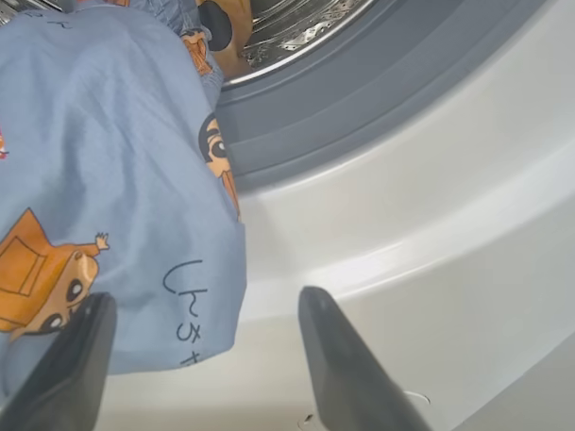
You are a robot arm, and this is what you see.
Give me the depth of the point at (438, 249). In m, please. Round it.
Around 0.23 m.
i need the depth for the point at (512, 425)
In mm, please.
Around 481 mm.
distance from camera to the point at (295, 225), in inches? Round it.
Around 9 in.
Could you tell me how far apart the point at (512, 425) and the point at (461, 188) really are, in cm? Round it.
Around 38 cm.
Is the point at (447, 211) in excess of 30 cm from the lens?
No.
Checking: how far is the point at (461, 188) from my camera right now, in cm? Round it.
Around 21 cm.
